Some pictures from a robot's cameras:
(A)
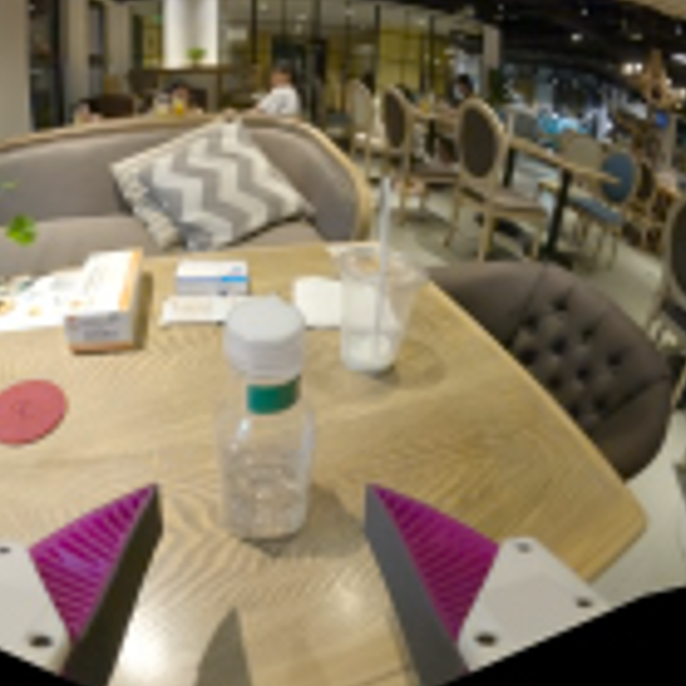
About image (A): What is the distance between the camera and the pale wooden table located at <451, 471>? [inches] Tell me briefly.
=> Roughly 13.6 in.
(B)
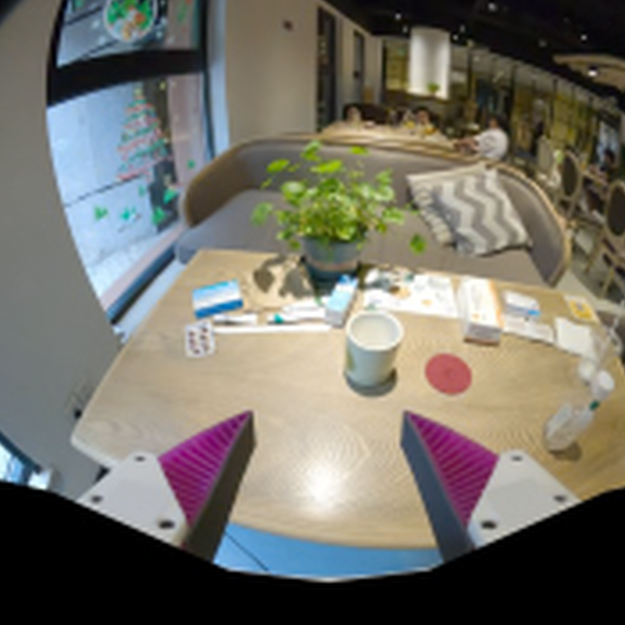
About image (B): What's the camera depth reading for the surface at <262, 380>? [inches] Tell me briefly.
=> Somewhere near 20.2 in.
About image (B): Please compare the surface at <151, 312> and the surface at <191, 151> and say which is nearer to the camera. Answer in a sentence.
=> The surface at <151, 312> sits closer.
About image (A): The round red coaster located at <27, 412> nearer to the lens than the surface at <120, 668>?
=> no
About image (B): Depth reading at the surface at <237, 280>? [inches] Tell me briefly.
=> Estimated at 28.7 in.
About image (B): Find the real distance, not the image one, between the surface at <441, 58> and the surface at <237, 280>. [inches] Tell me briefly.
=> 204.1 in or so.
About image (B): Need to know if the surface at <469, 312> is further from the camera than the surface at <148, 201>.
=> no
